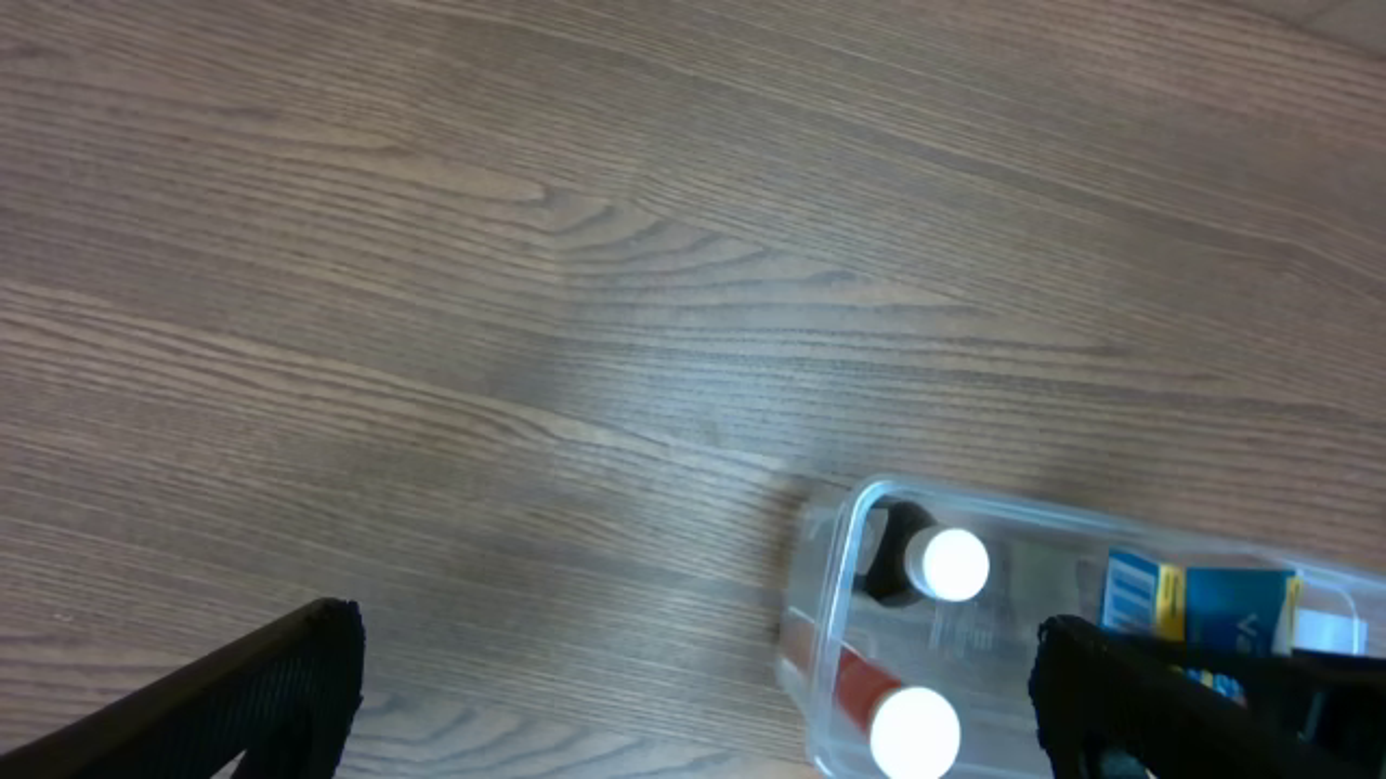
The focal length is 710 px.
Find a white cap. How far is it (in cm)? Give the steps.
Pixel: (917, 728)
Endpoints: (871, 732), (960, 732)
Span in pixels = 960 - 871 = 89 px
Real span ≈ 3.1 cm
Depth = focal length × real span / span in pixels = 710 × 3.1 / 89 = 24.7 cm
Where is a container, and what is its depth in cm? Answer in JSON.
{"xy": [936, 645], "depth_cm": 40.9}
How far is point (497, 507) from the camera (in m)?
0.377
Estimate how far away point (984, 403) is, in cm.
42.8
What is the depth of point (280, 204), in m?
0.370
